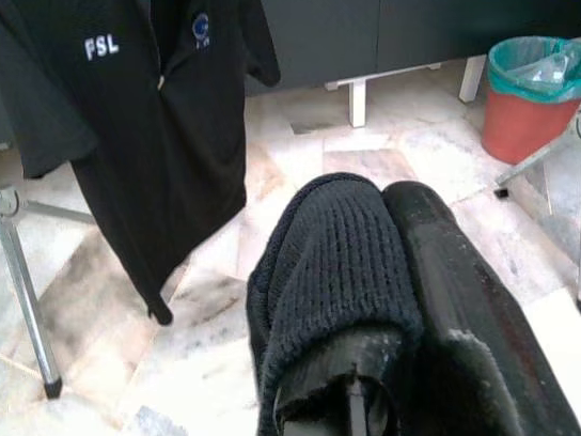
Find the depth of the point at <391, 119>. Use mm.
1332 mm
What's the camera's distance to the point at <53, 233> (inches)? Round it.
44 in
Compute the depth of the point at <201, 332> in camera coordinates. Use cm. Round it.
89 cm
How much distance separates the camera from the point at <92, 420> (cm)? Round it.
79 cm
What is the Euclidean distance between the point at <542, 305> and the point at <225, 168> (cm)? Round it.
69 cm
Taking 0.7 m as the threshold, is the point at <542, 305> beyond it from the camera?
yes
